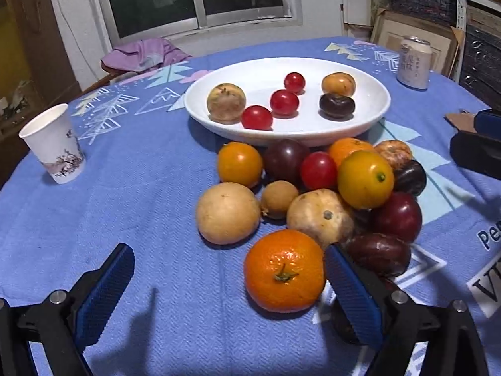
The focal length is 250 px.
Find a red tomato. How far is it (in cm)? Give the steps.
Position in the image: (255, 117)
Endpoints: (241, 116), (272, 118)
Size in pixels = √((272 - 241)² + (118 - 116)²) = 31 px
True size ≈ 3.1 cm
Distance = focal length · true size / size in pixels = 250 · 3.1 / 31 = 25.0 cm
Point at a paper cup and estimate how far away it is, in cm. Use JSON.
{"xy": [48, 135], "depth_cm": 22.0}
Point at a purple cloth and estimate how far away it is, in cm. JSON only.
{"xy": [148, 54], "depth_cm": 96.5}
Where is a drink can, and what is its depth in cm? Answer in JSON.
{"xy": [415, 55], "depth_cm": 28.3}
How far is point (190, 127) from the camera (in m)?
0.306
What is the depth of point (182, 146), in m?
0.275
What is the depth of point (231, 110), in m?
0.262
